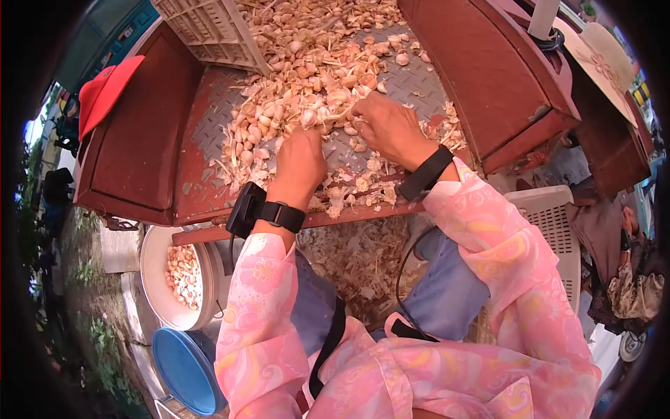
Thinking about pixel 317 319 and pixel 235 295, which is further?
pixel 317 319

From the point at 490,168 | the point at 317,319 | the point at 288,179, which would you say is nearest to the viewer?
the point at 288,179

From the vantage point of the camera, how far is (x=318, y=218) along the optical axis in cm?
34.7

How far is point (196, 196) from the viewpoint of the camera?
14.13 inches

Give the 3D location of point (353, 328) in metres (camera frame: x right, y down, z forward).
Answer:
(0.022, 0.241, 0.406)

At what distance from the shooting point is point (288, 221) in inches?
9.24

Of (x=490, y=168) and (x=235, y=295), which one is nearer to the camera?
(x=235, y=295)

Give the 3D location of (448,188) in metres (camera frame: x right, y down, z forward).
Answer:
(0.123, -0.030, 0.230)

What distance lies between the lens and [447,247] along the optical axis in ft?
1.04

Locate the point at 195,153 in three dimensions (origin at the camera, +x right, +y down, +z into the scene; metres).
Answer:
(-0.325, -0.133, 0.377)

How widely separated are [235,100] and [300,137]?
0.938 feet

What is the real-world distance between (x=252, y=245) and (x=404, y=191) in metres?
0.19

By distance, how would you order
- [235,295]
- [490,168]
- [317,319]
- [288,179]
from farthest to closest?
[317,319], [490,168], [288,179], [235,295]

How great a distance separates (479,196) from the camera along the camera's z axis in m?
0.22

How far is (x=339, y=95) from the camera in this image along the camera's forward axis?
34.0cm

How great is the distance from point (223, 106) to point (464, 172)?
0.51 meters

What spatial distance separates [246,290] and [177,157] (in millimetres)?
382

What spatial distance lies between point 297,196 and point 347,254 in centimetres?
47.3

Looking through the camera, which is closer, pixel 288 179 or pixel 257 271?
pixel 257 271

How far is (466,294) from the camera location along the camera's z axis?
28.1 cm

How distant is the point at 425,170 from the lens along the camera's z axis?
0.762 feet

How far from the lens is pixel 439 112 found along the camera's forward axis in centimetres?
36.3

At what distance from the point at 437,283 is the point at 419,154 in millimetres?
215
